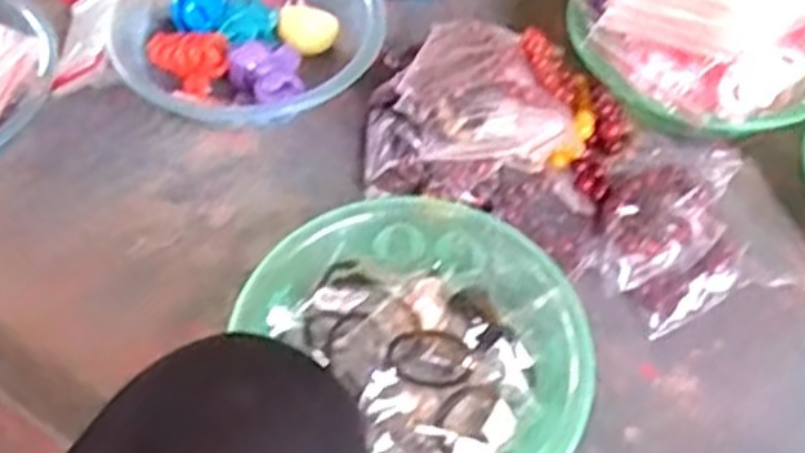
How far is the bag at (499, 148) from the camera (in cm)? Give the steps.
Opposite edges: (374, 91), (608, 184)
Physical size ≈ 20.6 cm
Size in pixels = √((608 - 374)² + (184 - 91)²) = 252 px
Focal length ≈ 950 px
Distance from the camera = focal length · physical size / size in pixels = 950 · 20.6 / 252 = 77.7 cm
